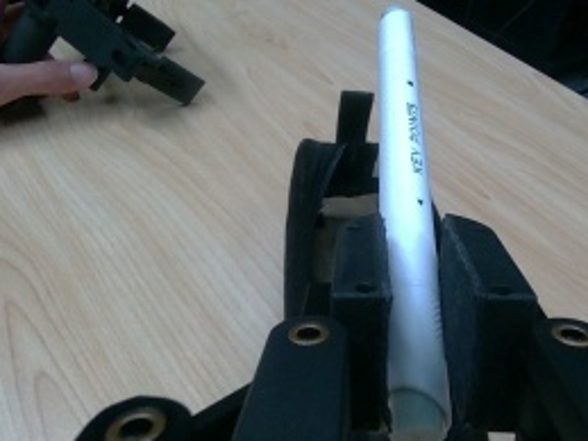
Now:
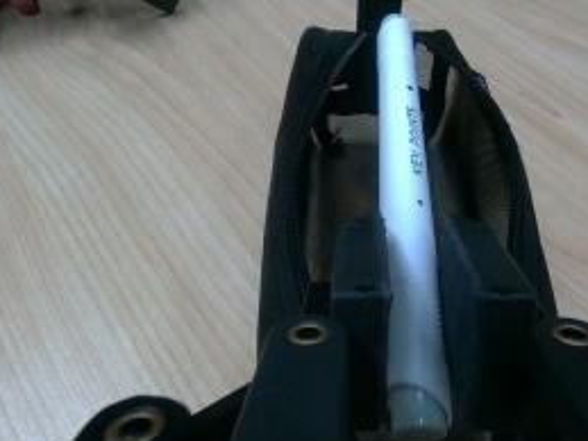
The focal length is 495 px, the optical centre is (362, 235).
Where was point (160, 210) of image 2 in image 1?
[190, 263]
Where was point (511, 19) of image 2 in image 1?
[455, 120]
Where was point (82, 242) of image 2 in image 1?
[132, 286]
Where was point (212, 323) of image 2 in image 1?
[235, 348]
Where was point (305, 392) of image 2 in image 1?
on the gripper
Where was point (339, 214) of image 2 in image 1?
[326, 269]
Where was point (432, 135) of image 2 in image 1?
hidden
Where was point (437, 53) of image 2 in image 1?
hidden
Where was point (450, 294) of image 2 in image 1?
on the gripper
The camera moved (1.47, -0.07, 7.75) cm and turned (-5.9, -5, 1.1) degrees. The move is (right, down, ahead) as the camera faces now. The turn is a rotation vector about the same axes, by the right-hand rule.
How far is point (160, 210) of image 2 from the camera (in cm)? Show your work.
Same point in image 1: (190, 263)
Lens distortion: small
Corrected for the turn = (190, 263) rotated by (5.9, 5, -1.1) degrees = (237, 215)
Parallax in x = 237 - 160 = 77 px
Pixels from centre = 237 - 362 = -125 px
Depth = (focal length * move right - pixels from centre * move ahead) / parallax = (495 * 1.47 - (-125) * 7.75) / 77 = (727.65 - (-968.75)) / 77 = 1696.4 / 77 = 22.0 cm
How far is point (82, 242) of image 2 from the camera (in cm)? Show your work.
Same point in image 1: (132, 286)
Lens distortion: small
Corrected for the turn = (132, 286) rotated by (5.9, 5, -1.1) degrees = (184, 238)
Parallax in x = 184 - 82 = 102 px
Pixels from centre = 184 - 362 = -178 px
Depth = (focal length * move right - pixels from centre * move ahead) / parallax = (495 * 1.47 - (-178) * 7.75) / 102 = (727.65 - (-1379.5)) / 102 = 2107.15 / 102 = 20.7 cm
